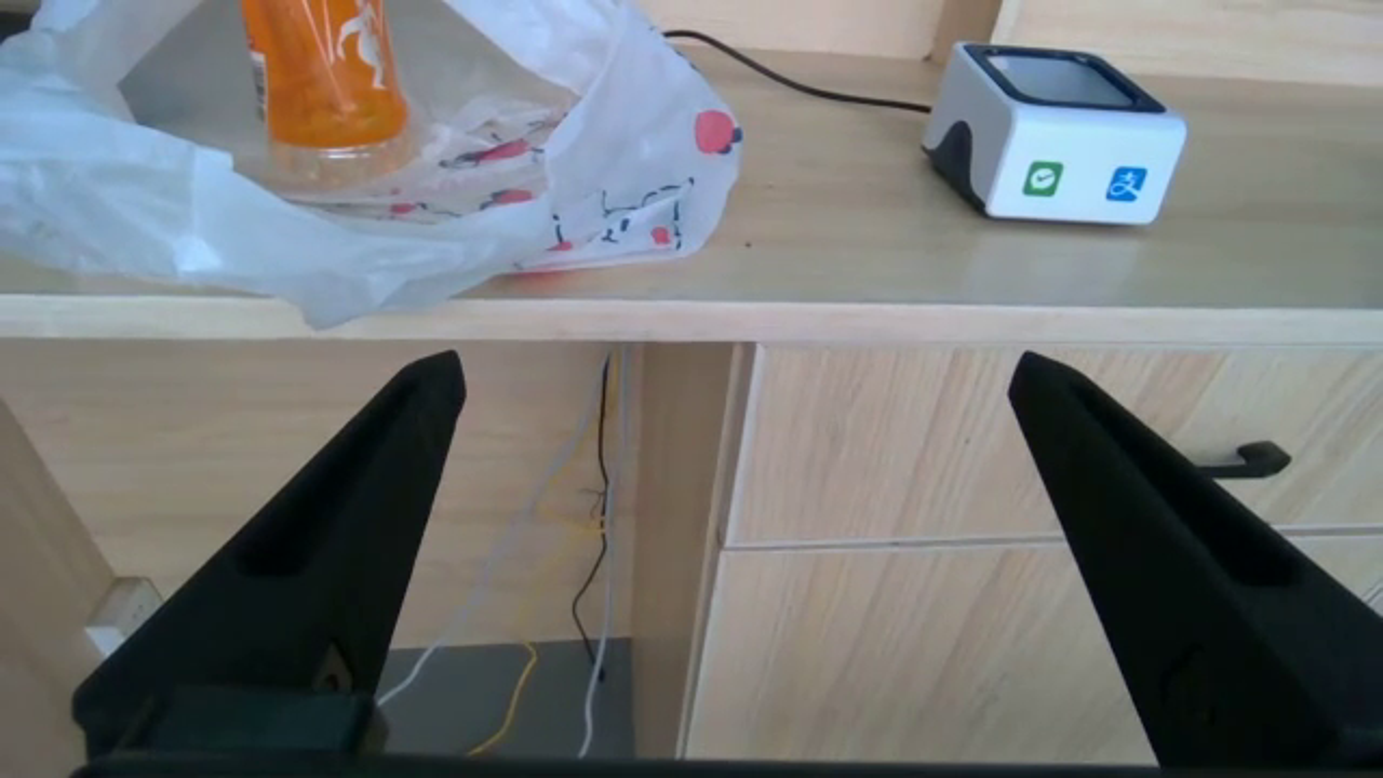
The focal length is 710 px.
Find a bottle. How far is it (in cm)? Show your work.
Location: (333, 104)
Endpoints: (263, 99), (397, 75)
Size in pixels = sqrt((397 - 263)^2 + (99 - 75)^2) = 136 px
Physical size ≈ 6.2 cm
Distance from the camera = focal length * physical size / size in pixels = 710 * 6.2 / 136 = 32.4 cm
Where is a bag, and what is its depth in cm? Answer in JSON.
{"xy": [573, 171], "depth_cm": 27.4}
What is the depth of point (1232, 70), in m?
0.683
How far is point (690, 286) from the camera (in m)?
0.284
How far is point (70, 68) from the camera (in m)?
0.234
